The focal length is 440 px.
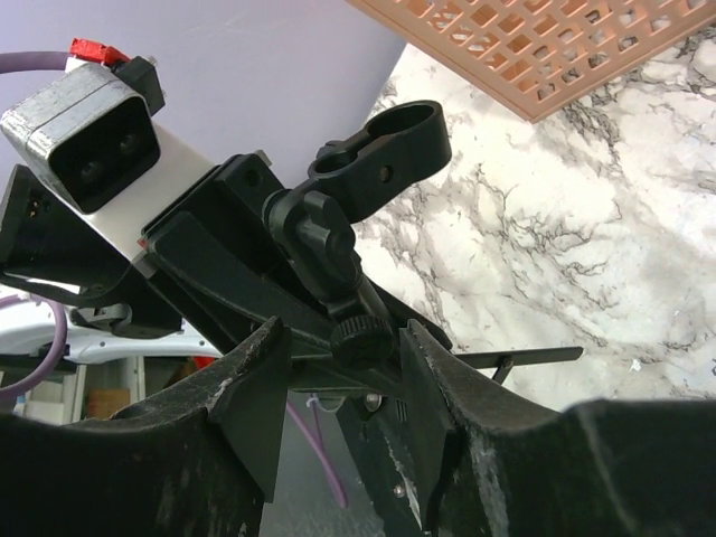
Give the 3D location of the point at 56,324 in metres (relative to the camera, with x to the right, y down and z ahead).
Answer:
(-0.234, 0.041, 0.333)

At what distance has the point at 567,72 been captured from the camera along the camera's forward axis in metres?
0.35

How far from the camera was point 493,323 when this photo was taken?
399mm

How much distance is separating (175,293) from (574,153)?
0.33m

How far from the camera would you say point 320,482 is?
1.832 ft

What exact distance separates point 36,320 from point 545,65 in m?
0.46

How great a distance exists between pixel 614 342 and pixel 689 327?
4.7 cm

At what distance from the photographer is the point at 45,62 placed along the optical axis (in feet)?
0.56

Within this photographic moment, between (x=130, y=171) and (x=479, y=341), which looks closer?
(x=130, y=171)

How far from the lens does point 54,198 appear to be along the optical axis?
0.21 meters

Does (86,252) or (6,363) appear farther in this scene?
(6,363)

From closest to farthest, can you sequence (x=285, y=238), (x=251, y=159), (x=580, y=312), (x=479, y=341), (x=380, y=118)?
(x=285, y=238)
(x=380, y=118)
(x=251, y=159)
(x=580, y=312)
(x=479, y=341)

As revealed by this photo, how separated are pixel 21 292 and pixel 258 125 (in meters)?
0.39

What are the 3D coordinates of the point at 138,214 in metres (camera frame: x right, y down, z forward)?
(-0.094, -0.024, 0.182)

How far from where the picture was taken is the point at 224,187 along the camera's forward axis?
0.18m

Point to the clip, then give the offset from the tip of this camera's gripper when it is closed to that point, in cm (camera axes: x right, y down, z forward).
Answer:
[386,151], offset (1.4, -5.8, -0.7)

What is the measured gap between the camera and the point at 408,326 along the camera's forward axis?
13.5 cm

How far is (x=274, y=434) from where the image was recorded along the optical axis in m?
0.12
